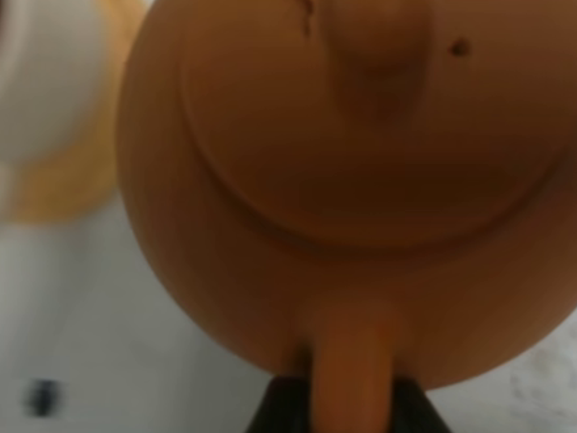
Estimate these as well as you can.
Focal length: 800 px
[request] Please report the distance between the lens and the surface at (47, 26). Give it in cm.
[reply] It's 16.4 centimeters away.
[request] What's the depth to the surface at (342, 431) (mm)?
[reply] About 90 millimeters from the camera.
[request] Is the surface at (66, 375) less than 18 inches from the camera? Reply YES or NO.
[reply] YES
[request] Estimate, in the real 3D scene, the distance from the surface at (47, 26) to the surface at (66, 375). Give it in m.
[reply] That's roughly 0.087 meters.
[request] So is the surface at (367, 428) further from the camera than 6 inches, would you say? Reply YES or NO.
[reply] NO
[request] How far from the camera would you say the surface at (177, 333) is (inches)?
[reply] Somewhere near 7.7 inches.
